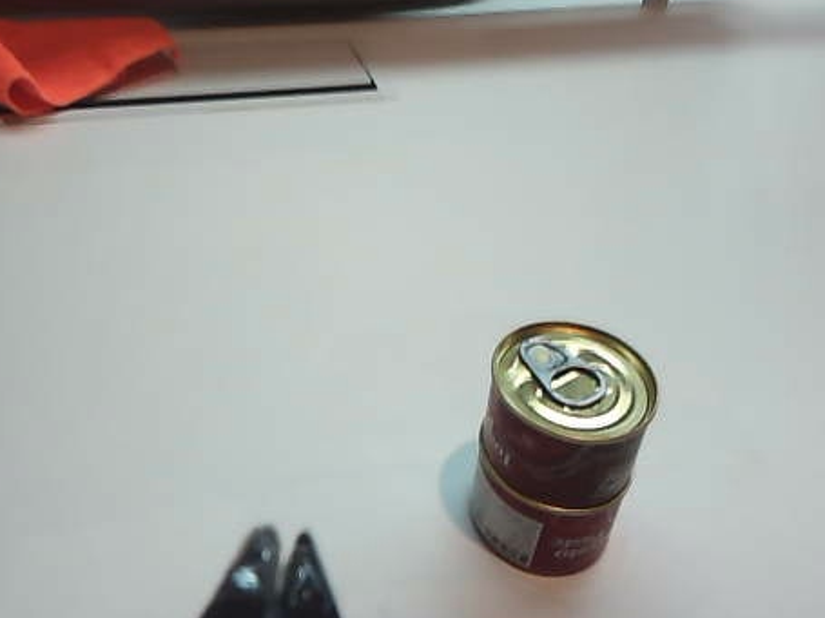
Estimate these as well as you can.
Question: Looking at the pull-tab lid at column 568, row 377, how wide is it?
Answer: about 5.1 centimetres

